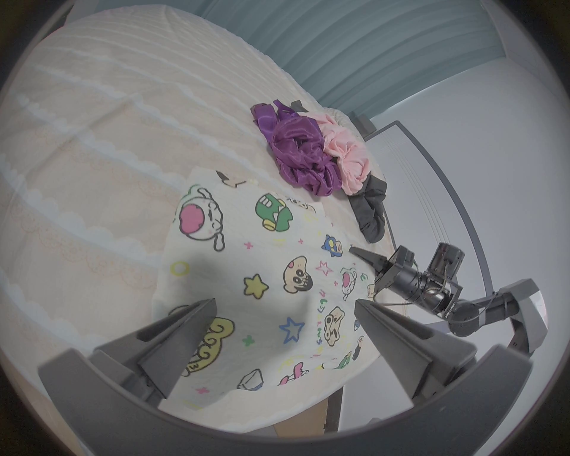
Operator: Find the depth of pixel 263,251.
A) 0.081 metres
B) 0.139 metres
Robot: B) 0.139 metres
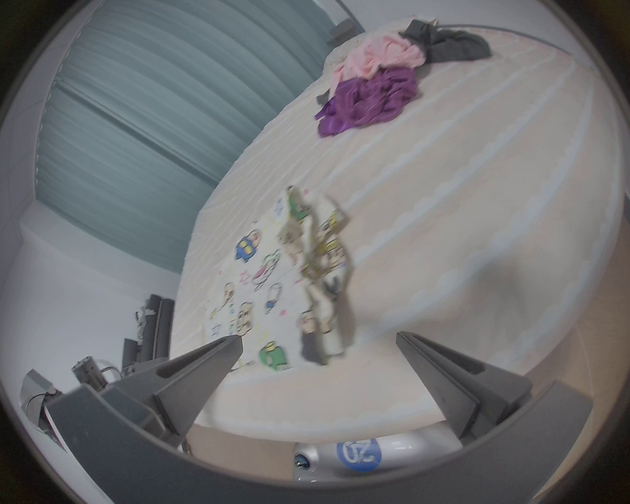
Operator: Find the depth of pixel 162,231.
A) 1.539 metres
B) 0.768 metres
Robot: A) 1.539 metres
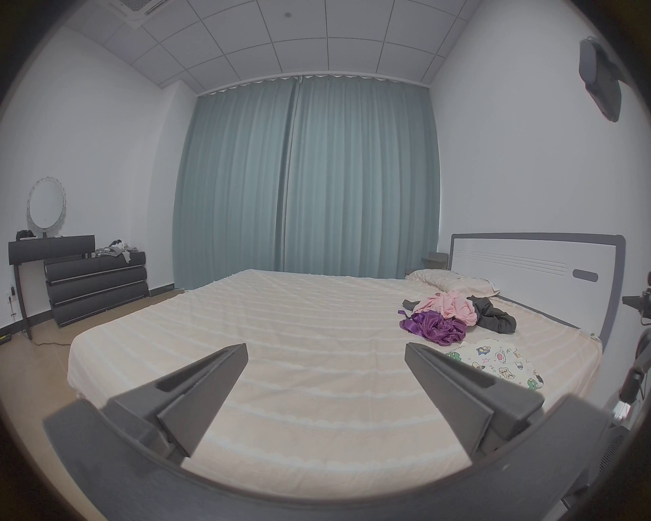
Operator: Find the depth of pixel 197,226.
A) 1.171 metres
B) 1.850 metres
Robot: B) 1.850 metres
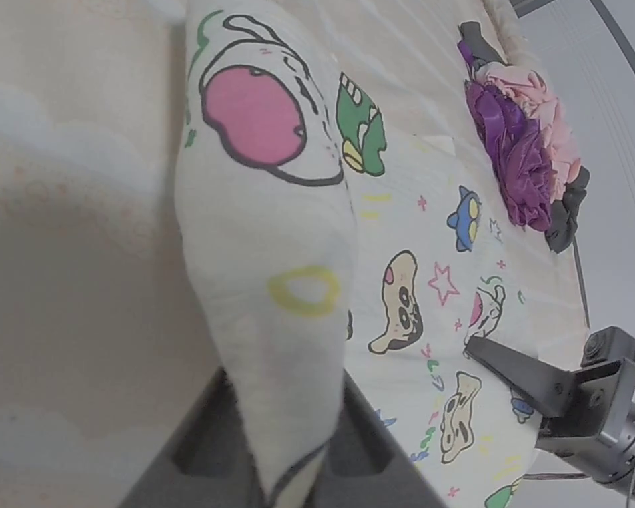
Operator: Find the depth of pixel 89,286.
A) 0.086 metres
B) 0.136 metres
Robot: A) 0.086 metres
